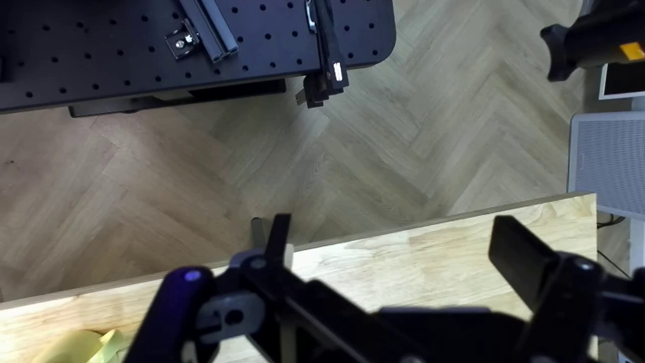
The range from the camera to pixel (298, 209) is one hundred twenty-six centimetres.
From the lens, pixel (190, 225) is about one hundred seventeen centimetres away.
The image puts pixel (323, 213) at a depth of one hundred twenty-nine centimetres.
